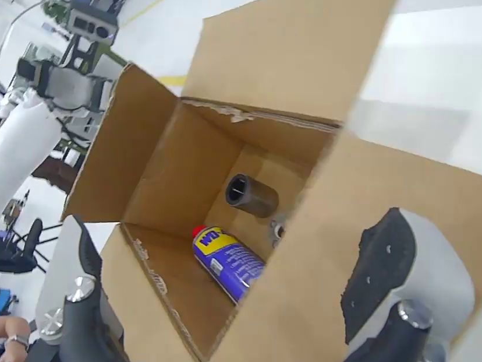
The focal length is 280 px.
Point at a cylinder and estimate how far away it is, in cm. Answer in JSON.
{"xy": [248, 194], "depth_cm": 39.4}
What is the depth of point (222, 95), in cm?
33.8
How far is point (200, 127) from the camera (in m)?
0.475
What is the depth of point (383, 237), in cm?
8.9
